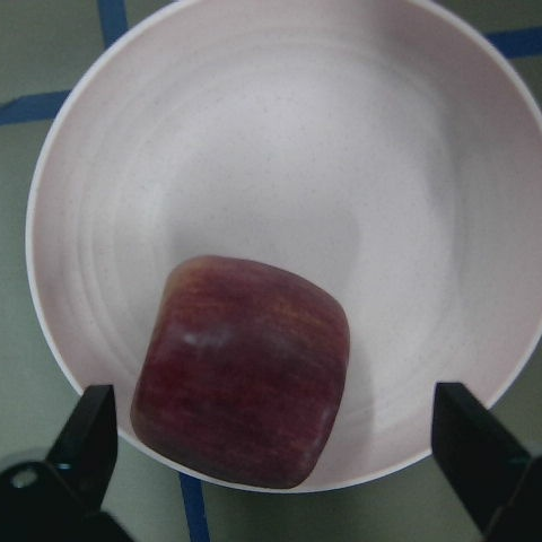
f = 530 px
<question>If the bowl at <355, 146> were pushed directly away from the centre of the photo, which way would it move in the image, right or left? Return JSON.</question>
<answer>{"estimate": "right"}</answer>
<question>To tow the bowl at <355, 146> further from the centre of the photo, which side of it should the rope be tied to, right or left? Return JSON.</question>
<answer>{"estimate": "right"}</answer>
